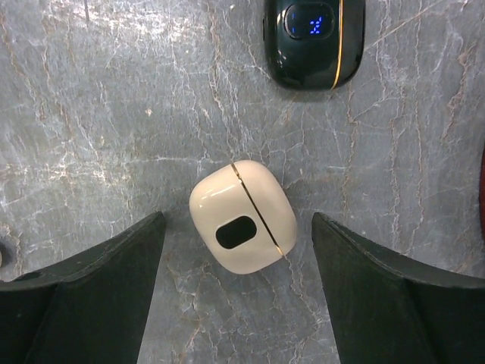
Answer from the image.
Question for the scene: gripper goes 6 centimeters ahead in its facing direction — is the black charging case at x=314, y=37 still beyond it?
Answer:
no
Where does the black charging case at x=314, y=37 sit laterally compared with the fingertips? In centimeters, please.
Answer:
3.3 to the right
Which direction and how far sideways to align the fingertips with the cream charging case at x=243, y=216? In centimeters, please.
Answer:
0.3 to the right
